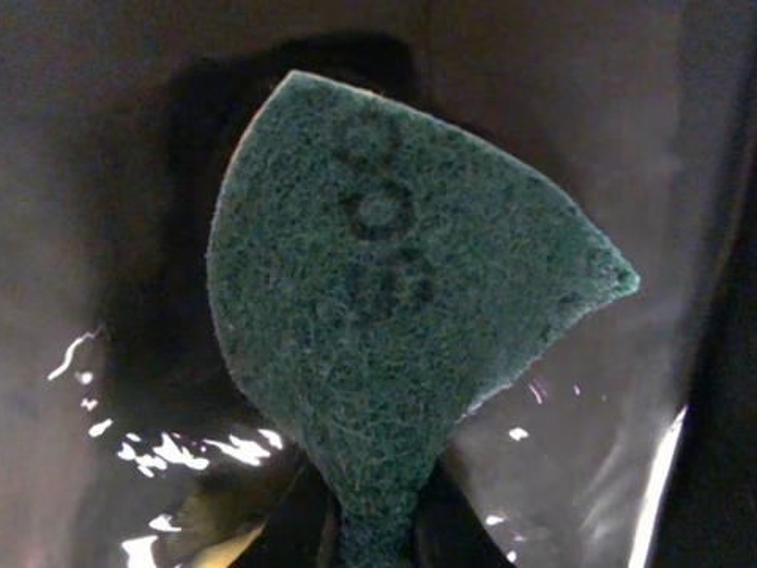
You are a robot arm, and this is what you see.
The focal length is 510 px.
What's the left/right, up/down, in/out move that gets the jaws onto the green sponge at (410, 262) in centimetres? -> Right 1 centimeter; up 4 centimeters; forward 0 centimeters
